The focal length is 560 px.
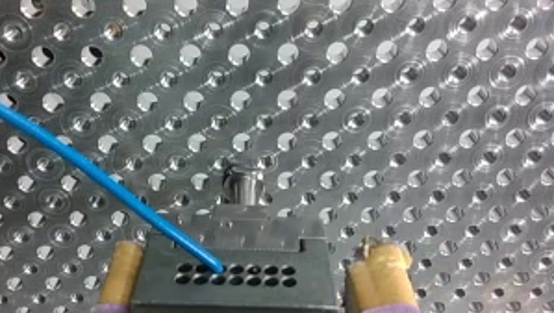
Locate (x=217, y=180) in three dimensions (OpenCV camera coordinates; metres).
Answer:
(-0.028, 0.011, 0.260)

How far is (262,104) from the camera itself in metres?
0.244

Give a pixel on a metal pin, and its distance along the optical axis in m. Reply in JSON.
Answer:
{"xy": [245, 184], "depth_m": 0.251}

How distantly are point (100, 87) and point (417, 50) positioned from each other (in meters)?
0.134

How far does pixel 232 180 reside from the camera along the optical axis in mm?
254

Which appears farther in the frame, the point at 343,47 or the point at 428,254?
the point at 428,254

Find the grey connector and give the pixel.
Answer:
[238, 287]

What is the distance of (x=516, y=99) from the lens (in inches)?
9.77

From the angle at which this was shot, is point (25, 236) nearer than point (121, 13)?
No

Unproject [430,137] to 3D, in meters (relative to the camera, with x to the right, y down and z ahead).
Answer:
(0.069, -0.008, 0.255)

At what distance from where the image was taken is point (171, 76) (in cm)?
24.0

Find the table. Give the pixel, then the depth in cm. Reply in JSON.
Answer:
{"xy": [458, 84], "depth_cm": 24.4}

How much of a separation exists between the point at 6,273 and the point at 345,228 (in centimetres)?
17.5

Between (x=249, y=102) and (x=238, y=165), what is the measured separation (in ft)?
0.103

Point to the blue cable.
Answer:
(43, 141)

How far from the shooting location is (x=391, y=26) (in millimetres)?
231

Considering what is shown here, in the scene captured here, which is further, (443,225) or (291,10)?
(443,225)

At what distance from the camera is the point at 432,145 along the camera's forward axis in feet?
0.842

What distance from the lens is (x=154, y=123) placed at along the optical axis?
0.805ft

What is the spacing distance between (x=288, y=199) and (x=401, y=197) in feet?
0.177

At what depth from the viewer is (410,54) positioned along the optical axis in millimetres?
237
